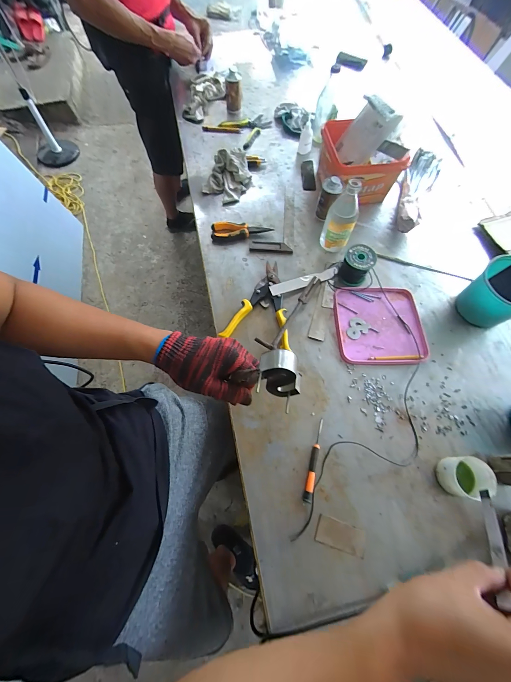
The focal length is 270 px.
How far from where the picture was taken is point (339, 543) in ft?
1.47

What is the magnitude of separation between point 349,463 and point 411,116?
4.530 ft

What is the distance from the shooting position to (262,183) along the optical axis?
0.80m

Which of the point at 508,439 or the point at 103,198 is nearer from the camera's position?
the point at 508,439

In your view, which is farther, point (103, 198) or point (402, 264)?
point (103, 198)

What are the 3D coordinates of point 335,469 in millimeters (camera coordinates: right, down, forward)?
(145, 236, 492)

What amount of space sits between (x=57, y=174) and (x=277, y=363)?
2.46m

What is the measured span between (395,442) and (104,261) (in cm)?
176.3

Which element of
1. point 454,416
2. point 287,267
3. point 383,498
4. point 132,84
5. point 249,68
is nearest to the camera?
point 383,498

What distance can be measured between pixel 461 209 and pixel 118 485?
1.04 m

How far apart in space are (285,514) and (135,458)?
0.27 m

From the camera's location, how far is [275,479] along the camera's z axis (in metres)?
0.48

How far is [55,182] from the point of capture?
1.88 meters

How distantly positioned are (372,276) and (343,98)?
1.07 metres

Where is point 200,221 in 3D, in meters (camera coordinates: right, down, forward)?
(-0.149, -0.324, 0.731)

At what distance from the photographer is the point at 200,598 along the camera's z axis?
504 millimetres

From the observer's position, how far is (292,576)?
0.43 metres

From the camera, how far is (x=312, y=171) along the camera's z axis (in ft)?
2.66

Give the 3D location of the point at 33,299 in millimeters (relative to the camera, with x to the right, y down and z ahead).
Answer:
(-277, -51, 334)

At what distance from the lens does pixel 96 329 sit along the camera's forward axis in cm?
35.5

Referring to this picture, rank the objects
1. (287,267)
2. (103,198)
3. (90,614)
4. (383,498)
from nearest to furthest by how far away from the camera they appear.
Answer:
(90,614)
(383,498)
(287,267)
(103,198)

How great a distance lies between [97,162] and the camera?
1.91 metres

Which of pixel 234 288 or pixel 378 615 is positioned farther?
pixel 234 288
